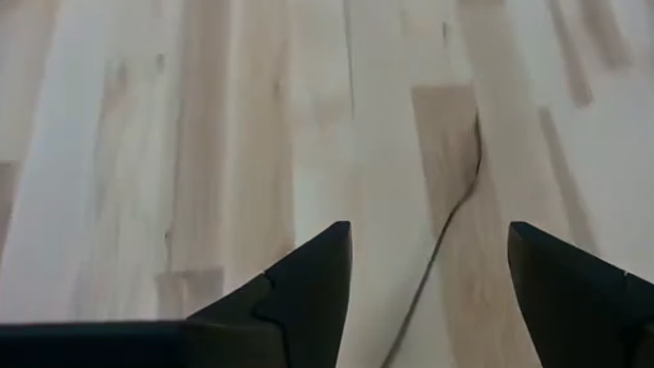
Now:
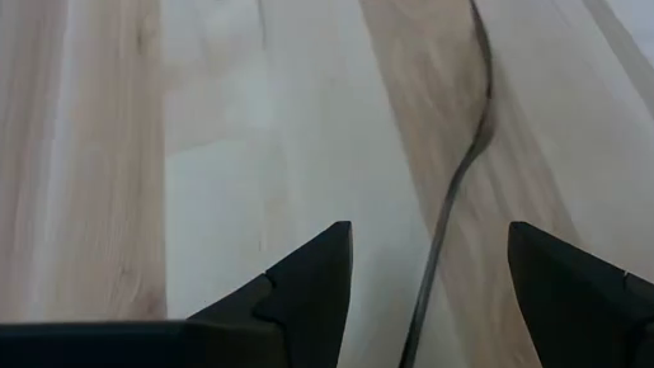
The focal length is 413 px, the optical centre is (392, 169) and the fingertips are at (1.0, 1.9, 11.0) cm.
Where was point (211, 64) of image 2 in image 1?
[320, 116]
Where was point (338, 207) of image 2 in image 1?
[387, 219]
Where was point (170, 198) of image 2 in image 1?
[297, 196]
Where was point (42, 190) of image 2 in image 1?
[223, 181]
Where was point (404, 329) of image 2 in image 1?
[406, 307]
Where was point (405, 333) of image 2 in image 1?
[406, 311]
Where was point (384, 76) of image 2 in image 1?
[420, 143]
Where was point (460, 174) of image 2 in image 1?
[454, 210]
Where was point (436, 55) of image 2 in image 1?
[451, 136]
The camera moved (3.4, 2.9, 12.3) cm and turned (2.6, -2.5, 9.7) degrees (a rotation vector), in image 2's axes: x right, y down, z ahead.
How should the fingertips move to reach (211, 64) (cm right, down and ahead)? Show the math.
Match in image 1: (320, 116)
Lens distortion: small
With the camera's turn undone = (320, 116) rotated by (-2.6, 2.5, -9.7) degrees = (332, 146)
Disparity in x = 332 - 211 = 121 px
Pixels from centre = 332 - 392 = -60 px
Depth = (focal length · move right - pixels from centre · move ahead) / disparity = (413 · 3.4 - (-60) · 12.3) / 121 = (1404.2 - (-738)) / 121 = 2142.2 / 121 = 17.7 cm
Right of the camera = (x - centre x) · depth / focal length = (211 - 392) · 17.7 / 413 = -7.8 cm
Down from the camera = (y - centre y) · depth / focal length = (64 - 169) · 17.7 / 413 = -4.5 cm
Offset = (right, down, depth) - fingertips = (-7.8, -4.5, 17.7) - (1.0, 1.9, 11.0) = (-8.8, -6.4, 6.7) cm
Between the fingers? no
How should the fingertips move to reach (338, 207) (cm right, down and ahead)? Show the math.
Match in image 1: (387, 219)
Lens distortion: small
With the camera's turn undone = (387, 219) rotated by (-2.6, 2.5, -9.7) degrees = (415, 237)
Disparity in x = 415 - 338 = 77 px
Pixels from centre = 415 - 392 = 23 px
Depth = (focal length · move right - pixels from centre · move ahead) / disparity = (413 · 3.4 - 23 · 12.3) / 77 = (1404.2 - 282.9) / 77 = 1121.3 / 77 = 14.6 cm
Right of the camera = (x - centre x) · depth / focal length = (338 - 392) · 14.6 / 413 = -1.9 cm
Down from the camera = (y - centre y) · depth / focal length = (207 - 169) · 14.6 / 413 = 1.3 cm
Offset = (right, down, depth) - fingertips = (-1.9, 1.3, 14.6) - (1.0, 1.9, 11.0) = (-2.9, -0.6, 3.6) cm
Between the fingers? no
